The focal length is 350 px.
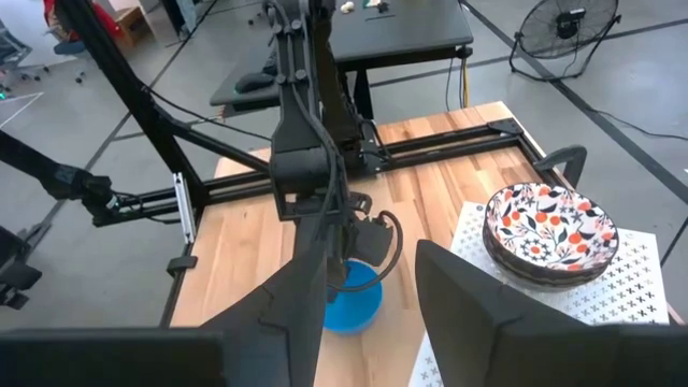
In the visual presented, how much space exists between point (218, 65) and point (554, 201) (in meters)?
4.066

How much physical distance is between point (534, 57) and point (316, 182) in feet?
9.261

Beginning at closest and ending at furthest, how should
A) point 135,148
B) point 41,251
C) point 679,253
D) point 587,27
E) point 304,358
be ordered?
point 304,358
point 679,253
point 41,251
point 587,27
point 135,148

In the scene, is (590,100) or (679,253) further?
(590,100)

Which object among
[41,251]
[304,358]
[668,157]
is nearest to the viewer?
[304,358]

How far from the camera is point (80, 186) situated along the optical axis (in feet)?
2.517

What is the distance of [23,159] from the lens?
2.471ft

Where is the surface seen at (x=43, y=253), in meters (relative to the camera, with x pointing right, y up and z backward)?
(-1.892, -0.365, -2.184)

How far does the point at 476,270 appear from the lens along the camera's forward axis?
8.3cm

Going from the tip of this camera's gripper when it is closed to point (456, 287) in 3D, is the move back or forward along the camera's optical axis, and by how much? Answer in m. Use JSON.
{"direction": "back", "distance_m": 0.034}

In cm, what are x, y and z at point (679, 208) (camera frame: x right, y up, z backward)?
(157.3, -5.6, -159.0)

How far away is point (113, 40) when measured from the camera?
1.902ft

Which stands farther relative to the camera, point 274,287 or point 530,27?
point 530,27

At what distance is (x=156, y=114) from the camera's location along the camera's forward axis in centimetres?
65.4

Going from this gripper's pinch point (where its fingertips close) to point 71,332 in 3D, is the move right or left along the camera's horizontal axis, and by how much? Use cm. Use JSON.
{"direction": "left", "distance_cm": 3.7}

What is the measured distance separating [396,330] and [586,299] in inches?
10.01

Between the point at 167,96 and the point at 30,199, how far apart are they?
1.475 meters

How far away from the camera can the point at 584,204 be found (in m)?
0.367

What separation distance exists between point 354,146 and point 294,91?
37.2cm

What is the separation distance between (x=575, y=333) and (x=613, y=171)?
228.1cm

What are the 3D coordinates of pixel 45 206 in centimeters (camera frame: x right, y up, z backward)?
(-219.9, -8.3, -255.7)

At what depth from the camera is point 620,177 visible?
177.9cm

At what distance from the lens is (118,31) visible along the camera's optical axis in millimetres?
4562

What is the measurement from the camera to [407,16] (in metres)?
1.080

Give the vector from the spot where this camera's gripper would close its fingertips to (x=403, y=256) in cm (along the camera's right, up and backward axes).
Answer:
(10.1, -8.8, -50.4)

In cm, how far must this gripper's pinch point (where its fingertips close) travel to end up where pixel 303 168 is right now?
26.7

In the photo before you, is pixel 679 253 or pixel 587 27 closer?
pixel 679 253
